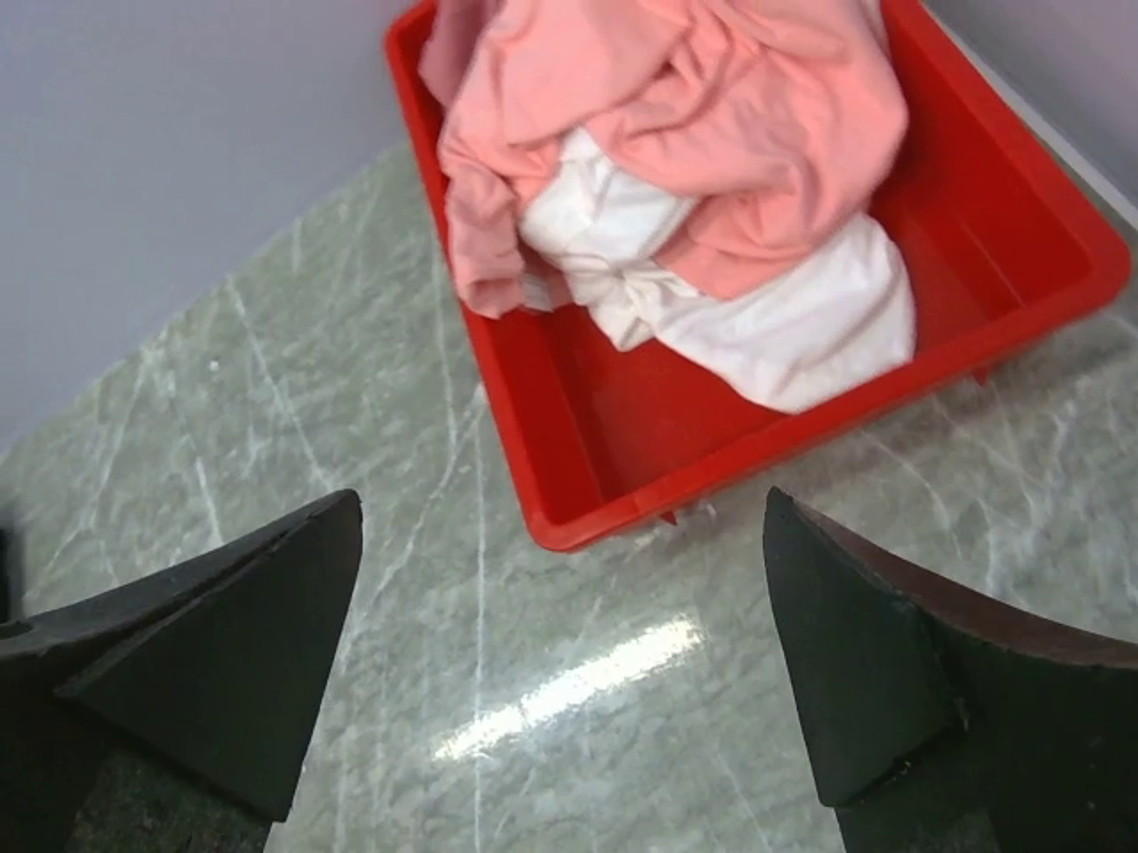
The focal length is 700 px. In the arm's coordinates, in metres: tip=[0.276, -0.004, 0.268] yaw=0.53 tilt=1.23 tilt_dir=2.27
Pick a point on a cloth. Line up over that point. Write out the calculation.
Cloth: pixel (756, 107)
Where the gripper would land: (789, 596)
Offset right in the picture ≈ 0.019 m (measured in the arm's xy plane; from this camera angle, the point appears left of the landing spot)
Offset up in the picture ≈ 0.258 m
Picture right, in the arm's axes = (cos(yaw), sin(yaw)) = (cos(0.53), sin(0.53)) = (0.863, 0.506)
Picture up, in the arm's axes = (-sin(yaw), cos(yaw)) = (-0.506, 0.863)
Move = offset right × picture right + offset up × picture up = 0.019 × (0.863, 0.506) + 0.258 × (-0.506, 0.863) = (-0.114, 0.232) m
New position = tip + move = (0.276, -0.004) + (-0.114, 0.232) = (0.162, 0.228) m
Length of the move = √((-0.114)² + 0.232²) = 0.258 m
Lined up to begin with (within 0.02 m)? 0.258 ≥ 0.02, so no
